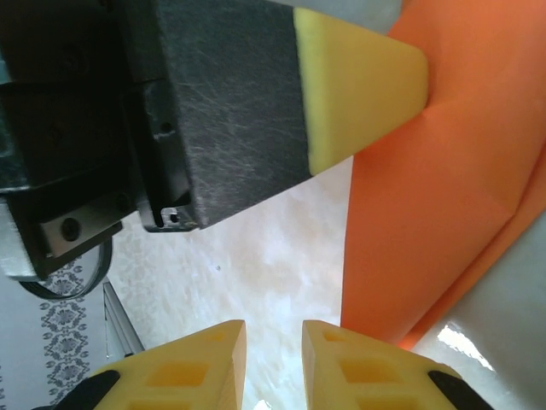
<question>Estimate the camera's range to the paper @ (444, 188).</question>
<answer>Approx. 9.4 centimeters.</answer>
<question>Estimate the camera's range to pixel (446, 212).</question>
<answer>Approx. 9.4 centimeters.</answer>
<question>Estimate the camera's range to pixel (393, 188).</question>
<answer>Approx. 10.7 centimeters.</answer>
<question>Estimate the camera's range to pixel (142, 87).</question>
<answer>Approx. 8.1 centimeters.</answer>
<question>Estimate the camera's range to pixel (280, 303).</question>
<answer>Approx. 16.3 centimeters.</answer>
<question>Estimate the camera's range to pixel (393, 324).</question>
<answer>Approx. 11.1 centimeters.</answer>
